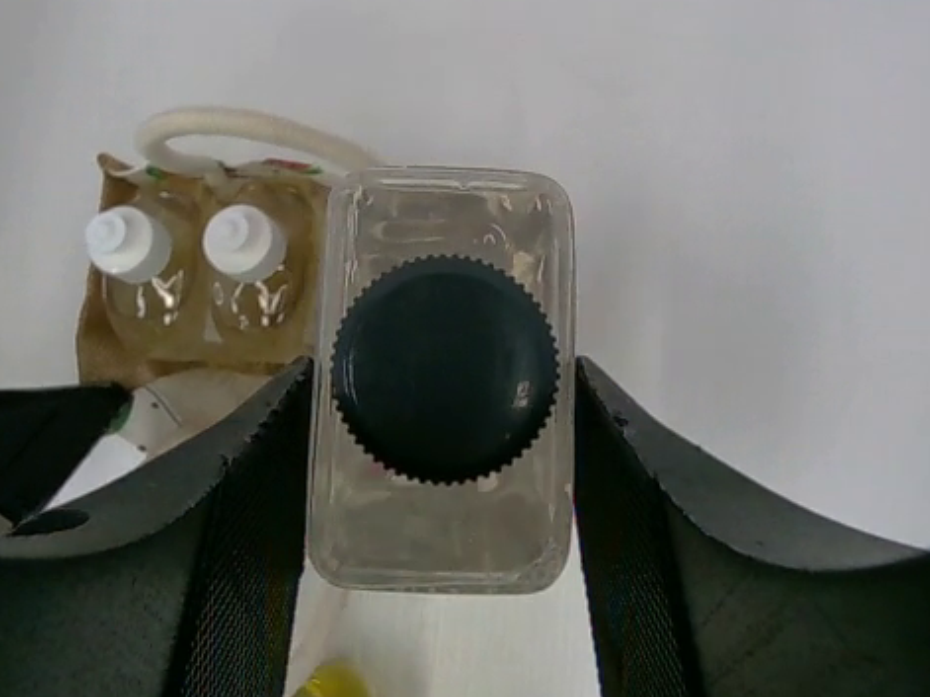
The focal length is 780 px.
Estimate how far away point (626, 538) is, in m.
0.094
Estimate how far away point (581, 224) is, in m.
0.505
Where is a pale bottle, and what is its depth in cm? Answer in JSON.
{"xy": [445, 368], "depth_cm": 11.7}
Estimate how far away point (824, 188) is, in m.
0.496
